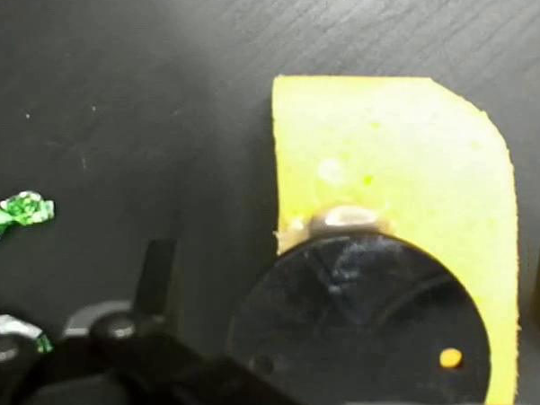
Which sits in front relative to the camera, pixel (222, 244) or pixel (510, 264)?
Answer:
Pixel (510, 264).
How far off is the yellow block at (399, 152) from whoever took this picture in centimeters? Roughly is fine.
Answer:
Around 20 centimetres.
Judging from the image, how far is pixel (531, 281) from the yellow block at (399, 152) in centimeters? Roughly is fine.
Answer:
Around 9 centimetres.
Which object has the greater depth, pixel (414, 35) or pixel (498, 257)?
Answer:
Pixel (414, 35).
What's the camera's distance to pixel (82, 171) in centimeters? Roughly is fine.
Answer:
Around 26 centimetres.
distance from camera to pixel (399, 52) in centimeters? Roughly is fine.
Answer:
Around 25 centimetres.
At what distance from the camera does pixel (531, 281) appear in centimeters? Roughly is fine.
Answer:
Around 26 centimetres.
